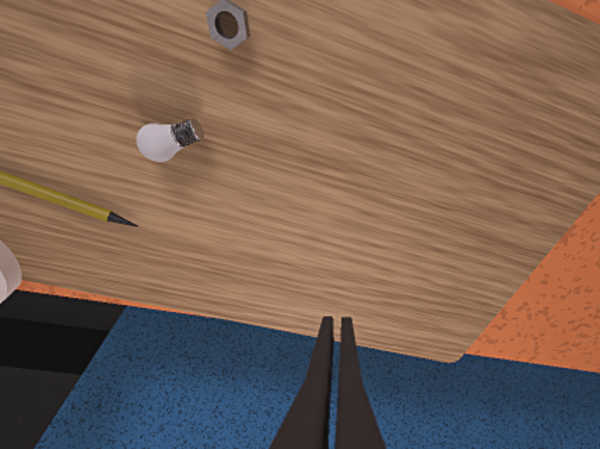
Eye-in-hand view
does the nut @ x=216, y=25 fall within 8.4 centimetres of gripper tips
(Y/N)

N.

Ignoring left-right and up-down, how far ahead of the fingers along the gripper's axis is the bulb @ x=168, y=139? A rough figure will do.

About 12 centimetres along the axis.

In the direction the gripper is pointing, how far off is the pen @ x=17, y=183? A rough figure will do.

Something like 12 centimetres.

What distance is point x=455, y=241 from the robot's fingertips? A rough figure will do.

18 centimetres.

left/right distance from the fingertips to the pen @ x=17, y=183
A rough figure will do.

I'd say 22 centimetres to the left.

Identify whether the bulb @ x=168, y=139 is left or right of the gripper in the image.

Pretty sure it's left.

